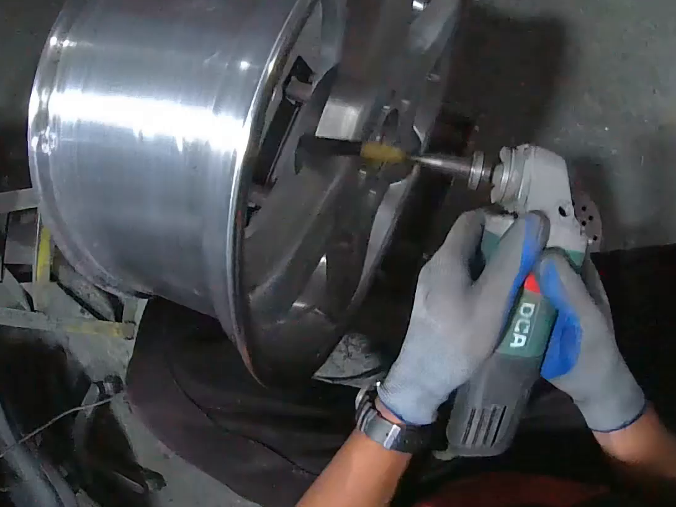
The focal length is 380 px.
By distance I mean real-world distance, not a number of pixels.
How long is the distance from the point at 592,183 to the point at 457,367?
58.7 cm

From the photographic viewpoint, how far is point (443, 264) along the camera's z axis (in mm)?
267

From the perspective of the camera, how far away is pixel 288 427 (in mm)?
329

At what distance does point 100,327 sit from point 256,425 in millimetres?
853

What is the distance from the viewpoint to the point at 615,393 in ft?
0.740

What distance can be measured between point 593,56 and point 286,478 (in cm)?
91.0

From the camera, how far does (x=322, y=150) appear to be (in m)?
0.293

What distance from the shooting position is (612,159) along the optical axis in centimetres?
59.0

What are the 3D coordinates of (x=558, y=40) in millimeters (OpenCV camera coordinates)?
(431, -470, 616)

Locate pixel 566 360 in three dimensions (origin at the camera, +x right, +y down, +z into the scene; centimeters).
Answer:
(17.1, 8.2, 24.3)

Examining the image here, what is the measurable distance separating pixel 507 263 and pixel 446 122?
0.449 m

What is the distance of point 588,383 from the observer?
0.236m

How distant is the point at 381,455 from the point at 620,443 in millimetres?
208

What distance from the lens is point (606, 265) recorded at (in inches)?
15.60

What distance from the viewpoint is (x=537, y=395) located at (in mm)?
342

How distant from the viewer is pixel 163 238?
0.805 feet

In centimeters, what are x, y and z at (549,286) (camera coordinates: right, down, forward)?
(13.1, 2.0, 21.2)
